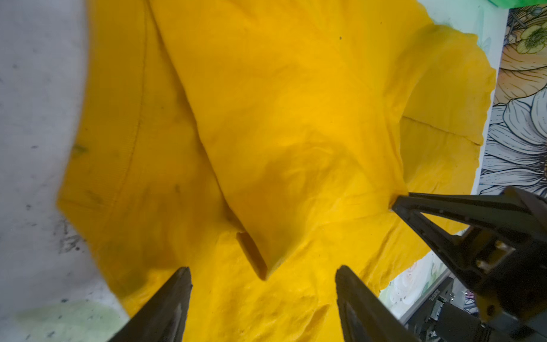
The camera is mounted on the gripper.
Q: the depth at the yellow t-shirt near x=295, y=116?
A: about 5.0 inches
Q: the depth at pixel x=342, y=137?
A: about 6.1 inches
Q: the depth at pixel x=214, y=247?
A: about 4.8 inches
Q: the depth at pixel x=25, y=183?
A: about 2.9 inches
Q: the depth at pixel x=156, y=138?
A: about 3.8 inches
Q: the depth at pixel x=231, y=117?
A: about 4.2 inches
